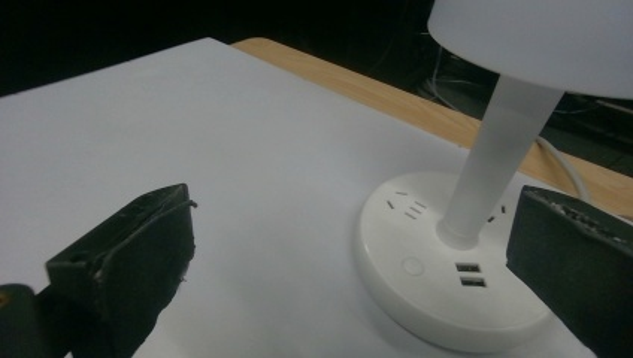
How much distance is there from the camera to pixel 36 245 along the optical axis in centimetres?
21.0

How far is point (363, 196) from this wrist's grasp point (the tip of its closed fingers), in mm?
146

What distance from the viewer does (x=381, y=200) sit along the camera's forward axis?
0.21m

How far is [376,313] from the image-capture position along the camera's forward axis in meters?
0.19

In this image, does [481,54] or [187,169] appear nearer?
[481,54]

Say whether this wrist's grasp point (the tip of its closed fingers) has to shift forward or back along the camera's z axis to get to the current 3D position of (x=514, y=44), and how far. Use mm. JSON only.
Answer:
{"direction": "back", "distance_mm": 18}

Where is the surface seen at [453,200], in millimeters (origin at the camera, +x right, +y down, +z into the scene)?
(75, 12, 178)

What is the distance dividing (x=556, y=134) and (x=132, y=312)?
76.32 inches

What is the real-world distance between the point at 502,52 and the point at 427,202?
0.416 feet

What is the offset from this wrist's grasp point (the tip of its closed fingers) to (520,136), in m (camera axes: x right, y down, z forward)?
(0.076, -0.024, 0.022)

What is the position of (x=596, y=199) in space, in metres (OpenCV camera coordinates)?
(0.254, 0.019, 0.292)

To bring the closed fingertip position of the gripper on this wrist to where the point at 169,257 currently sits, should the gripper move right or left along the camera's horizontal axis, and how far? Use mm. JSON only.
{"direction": "left", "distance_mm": 42}

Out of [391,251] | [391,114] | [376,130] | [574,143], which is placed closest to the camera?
[391,251]

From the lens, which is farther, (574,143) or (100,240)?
(574,143)

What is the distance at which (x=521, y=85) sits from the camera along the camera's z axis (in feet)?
0.40

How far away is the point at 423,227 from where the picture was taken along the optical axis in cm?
19.5

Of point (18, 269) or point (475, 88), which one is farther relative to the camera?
point (475, 88)

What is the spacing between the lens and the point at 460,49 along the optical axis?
0.11m

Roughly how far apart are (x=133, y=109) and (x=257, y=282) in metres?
0.25

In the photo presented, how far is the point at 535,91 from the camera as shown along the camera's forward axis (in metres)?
0.12

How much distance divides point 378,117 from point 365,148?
59mm

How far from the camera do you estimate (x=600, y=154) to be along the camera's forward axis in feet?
4.83

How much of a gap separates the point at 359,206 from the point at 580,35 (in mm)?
176

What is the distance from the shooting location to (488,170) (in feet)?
0.49

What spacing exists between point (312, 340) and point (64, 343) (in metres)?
0.14

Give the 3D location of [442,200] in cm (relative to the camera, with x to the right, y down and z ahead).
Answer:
(8.3, 1.4, 21.2)

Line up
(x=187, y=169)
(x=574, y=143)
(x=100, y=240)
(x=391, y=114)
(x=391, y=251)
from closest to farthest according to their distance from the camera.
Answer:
(x=100, y=240)
(x=391, y=251)
(x=187, y=169)
(x=391, y=114)
(x=574, y=143)
